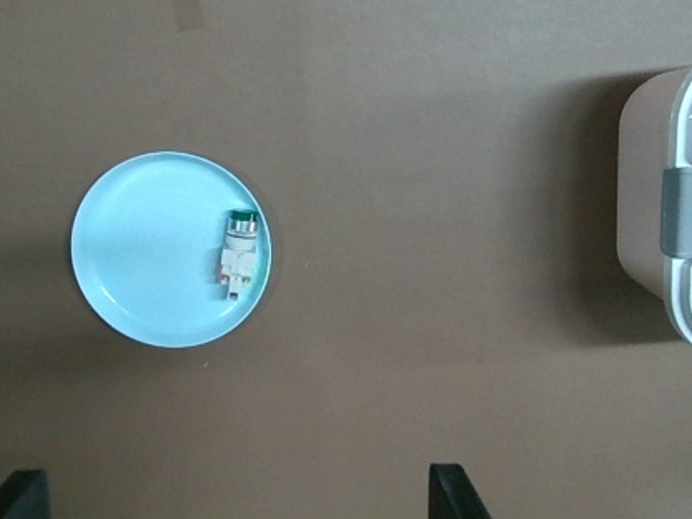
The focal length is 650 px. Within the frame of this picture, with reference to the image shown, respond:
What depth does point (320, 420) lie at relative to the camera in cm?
65.1

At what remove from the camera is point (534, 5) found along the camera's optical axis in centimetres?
57.8

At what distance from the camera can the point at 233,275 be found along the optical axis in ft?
1.876

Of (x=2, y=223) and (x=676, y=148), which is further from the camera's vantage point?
(x=2, y=223)

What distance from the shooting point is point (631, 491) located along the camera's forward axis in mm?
700

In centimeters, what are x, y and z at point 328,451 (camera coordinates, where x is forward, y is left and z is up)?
(66.0, 1.9, -19.4)

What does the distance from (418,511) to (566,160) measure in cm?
38.2

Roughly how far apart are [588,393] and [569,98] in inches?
11.40

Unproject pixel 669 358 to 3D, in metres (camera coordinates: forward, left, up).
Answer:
(0.669, -0.317, -0.097)

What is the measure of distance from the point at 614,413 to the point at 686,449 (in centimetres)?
8.7

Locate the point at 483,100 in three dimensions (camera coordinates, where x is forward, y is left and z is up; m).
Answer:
(0.593, -0.123, 0.144)

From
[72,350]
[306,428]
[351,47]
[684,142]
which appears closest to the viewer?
[684,142]

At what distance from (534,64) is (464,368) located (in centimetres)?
29.4

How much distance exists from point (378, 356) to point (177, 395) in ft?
0.665

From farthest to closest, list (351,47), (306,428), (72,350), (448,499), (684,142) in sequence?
(306,428), (72,350), (351,47), (684,142), (448,499)

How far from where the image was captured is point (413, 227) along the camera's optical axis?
0.615 meters

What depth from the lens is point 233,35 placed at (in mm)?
559

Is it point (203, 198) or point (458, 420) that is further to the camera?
point (458, 420)

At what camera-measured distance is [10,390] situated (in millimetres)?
615

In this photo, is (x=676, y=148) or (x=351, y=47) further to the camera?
(x=351, y=47)

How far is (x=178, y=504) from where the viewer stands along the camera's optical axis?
66.0 centimetres

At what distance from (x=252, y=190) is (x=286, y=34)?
14.3cm

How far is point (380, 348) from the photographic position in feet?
2.098
